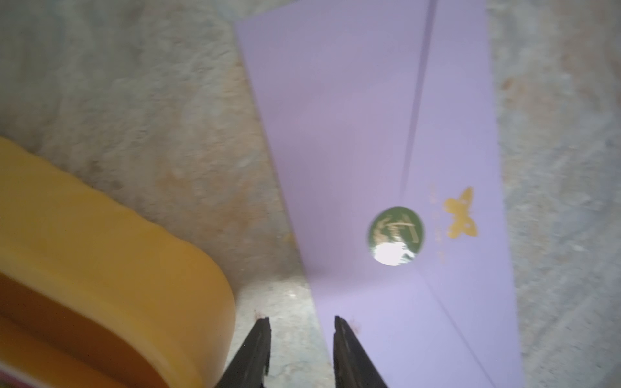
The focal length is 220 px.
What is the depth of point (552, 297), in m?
0.122
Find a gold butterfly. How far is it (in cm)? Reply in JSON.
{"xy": [458, 206], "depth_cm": 11.2}
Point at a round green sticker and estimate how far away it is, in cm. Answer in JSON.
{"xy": [395, 231], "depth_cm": 11.5}
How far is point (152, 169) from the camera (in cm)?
11.0
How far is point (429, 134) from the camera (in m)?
0.105
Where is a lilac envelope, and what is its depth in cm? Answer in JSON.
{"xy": [369, 76], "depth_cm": 10.0}
